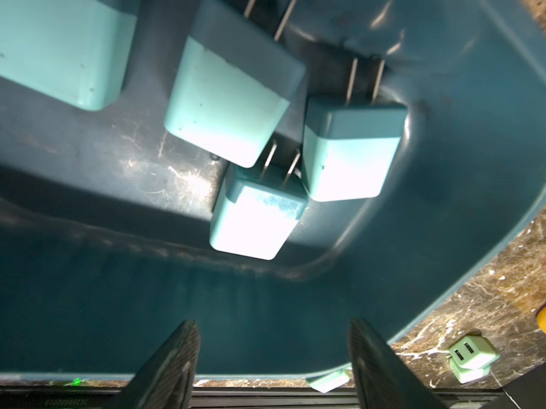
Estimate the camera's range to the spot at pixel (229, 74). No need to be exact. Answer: The photo places the spot at pixel (229, 74) at a depth of 78 mm.
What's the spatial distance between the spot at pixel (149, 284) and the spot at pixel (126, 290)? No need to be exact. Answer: Measured point to point, the spot at pixel (149, 284) and the spot at pixel (126, 290) are 11 mm apart.
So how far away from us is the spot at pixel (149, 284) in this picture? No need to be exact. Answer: The spot at pixel (149, 284) sits 130 mm from the camera.
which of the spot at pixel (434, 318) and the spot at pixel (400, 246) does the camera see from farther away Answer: Of the spot at pixel (434, 318) and the spot at pixel (400, 246), the one farther from the camera is the spot at pixel (434, 318).
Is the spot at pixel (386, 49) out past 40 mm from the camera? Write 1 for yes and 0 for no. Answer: 1
